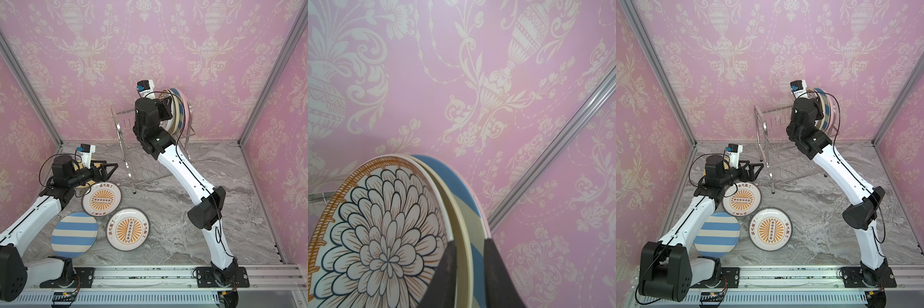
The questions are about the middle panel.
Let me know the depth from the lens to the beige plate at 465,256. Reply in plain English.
Seen from the camera, the beige plate at 465,256 lies at a depth of 0.106 m.
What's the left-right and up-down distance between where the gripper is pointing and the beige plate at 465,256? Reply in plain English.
Lining up the fingers on the beige plate at 465,256 means moving them 0.002 m left and 0.015 m down.
